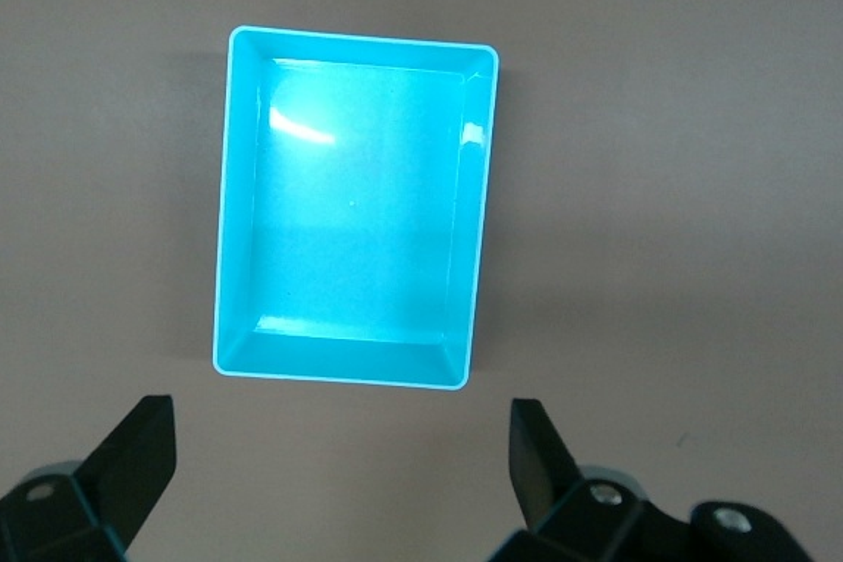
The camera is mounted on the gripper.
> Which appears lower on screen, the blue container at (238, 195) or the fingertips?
the fingertips
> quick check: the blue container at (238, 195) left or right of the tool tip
left
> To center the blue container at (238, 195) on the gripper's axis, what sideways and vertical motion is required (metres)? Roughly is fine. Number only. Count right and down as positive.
-0.13, -0.05
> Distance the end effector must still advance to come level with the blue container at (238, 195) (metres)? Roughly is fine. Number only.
0.40
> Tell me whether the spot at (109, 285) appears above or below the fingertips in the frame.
above
